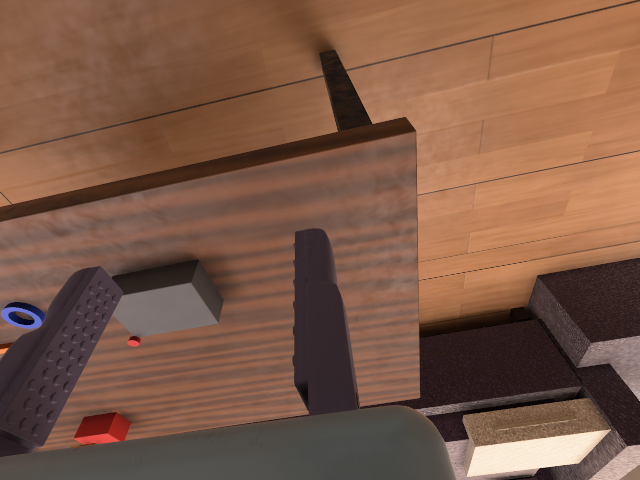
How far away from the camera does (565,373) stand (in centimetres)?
148.7

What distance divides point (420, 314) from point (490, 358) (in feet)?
1.295

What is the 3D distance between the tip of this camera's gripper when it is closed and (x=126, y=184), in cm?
36.6

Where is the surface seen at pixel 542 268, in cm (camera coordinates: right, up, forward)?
(113.2, -14.5, 164.2)

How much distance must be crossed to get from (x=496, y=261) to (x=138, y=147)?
1.634 m

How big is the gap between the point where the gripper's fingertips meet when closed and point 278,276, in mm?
364

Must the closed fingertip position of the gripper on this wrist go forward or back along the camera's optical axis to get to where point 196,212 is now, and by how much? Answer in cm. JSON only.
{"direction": "forward", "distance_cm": 27.8}

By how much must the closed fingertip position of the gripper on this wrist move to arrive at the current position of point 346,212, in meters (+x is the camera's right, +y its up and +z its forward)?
(0.042, 0.038, 0.290)

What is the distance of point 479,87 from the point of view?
1.068m

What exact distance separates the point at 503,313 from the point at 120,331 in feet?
6.381

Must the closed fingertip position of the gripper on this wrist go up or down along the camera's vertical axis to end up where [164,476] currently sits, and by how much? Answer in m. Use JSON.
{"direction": "down", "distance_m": 0.034}

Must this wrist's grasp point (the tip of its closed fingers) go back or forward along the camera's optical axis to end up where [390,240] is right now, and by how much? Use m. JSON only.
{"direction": "forward", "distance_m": 0.323}

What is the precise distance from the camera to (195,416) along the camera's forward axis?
2.469 ft

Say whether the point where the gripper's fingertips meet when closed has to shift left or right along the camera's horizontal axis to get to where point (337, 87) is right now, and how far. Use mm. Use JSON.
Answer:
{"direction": "right", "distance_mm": 44}

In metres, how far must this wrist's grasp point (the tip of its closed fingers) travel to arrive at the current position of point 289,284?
0.376

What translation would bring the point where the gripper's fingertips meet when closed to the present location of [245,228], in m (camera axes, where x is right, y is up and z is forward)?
(-0.088, 0.018, 0.298)

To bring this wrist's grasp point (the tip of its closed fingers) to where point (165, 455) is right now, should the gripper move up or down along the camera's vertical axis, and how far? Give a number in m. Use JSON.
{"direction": "down", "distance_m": 0.032}

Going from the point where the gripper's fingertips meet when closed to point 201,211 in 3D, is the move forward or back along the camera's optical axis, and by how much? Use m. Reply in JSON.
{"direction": "forward", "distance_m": 0.278}

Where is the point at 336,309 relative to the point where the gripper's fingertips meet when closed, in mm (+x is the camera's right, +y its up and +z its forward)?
(13, -15, -34)

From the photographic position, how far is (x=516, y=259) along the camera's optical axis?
1590 millimetres
